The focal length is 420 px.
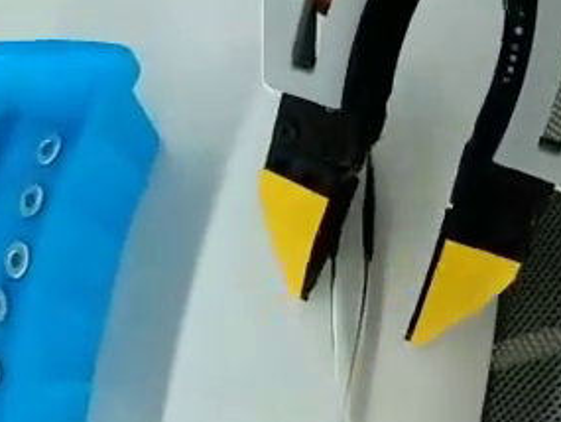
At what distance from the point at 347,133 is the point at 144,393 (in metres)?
0.120

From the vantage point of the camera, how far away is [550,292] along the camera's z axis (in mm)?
151

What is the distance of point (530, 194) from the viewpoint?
80 mm

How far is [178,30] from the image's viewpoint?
191 millimetres

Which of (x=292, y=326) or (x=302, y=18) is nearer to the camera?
(x=302, y=18)

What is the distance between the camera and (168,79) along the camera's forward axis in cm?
18.2

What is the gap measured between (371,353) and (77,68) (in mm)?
150

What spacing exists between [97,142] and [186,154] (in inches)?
1.99

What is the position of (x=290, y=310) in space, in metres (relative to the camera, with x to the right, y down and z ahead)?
(0.003, 0.036, 0.148)

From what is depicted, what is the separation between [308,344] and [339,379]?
17mm

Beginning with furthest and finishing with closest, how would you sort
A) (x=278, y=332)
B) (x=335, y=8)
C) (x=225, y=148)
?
(x=225, y=148) → (x=278, y=332) → (x=335, y=8)

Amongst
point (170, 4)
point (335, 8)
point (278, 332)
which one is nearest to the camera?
point (335, 8)

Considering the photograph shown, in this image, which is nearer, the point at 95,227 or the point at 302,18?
the point at 302,18

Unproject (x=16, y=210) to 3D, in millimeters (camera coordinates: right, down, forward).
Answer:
(-124, -3, 166)

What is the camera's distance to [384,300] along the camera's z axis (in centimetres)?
14.7

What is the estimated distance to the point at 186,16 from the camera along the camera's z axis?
19.3 centimetres

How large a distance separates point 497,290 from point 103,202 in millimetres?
127

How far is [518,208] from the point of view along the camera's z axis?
83 millimetres

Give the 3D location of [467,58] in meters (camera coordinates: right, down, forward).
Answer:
(0.087, -0.075, 0.176)

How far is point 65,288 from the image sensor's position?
12.0cm

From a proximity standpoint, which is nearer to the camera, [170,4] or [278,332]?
[278,332]

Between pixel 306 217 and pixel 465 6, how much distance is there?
16.1 cm

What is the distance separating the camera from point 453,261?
9.6 centimetres
